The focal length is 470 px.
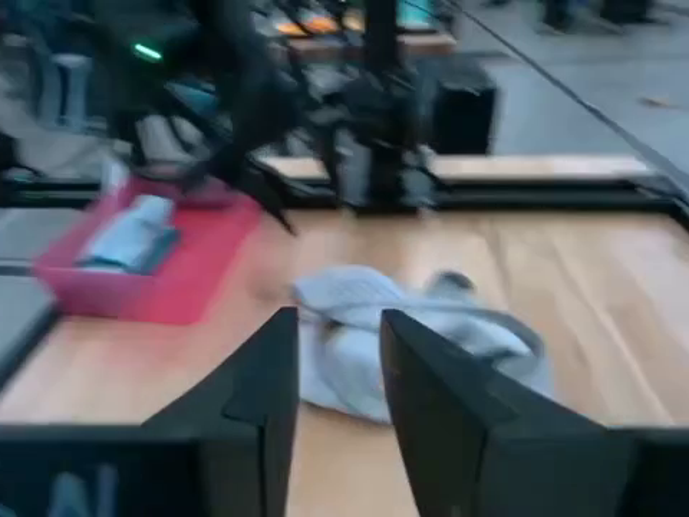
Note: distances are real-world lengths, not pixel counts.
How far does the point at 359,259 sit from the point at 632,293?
11.06 inches

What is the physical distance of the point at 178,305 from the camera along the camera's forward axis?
0.457 meters

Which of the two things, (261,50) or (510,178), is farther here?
(510,178)

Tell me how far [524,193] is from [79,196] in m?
0.643

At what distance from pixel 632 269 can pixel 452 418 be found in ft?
1.773

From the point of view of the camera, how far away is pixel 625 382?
40.1 cm

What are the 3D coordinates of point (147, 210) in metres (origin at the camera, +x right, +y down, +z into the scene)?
(-0.249, -0.061, 0.570)

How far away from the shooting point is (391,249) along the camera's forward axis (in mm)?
577

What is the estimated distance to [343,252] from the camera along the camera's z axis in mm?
574

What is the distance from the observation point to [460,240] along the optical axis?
587 millimetres

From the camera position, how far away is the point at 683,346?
1.422 feet

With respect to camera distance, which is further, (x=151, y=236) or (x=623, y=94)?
(x=623, y=94)

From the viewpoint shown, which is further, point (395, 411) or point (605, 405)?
point (605, 405)

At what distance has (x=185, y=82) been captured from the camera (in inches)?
12.85

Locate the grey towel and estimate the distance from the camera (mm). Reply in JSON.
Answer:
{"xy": [359, 368], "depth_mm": 385}

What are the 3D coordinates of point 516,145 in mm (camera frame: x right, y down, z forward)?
(1027, -680, 2930)

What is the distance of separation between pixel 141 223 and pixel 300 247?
197 mm

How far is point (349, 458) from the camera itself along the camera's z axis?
1.132ft
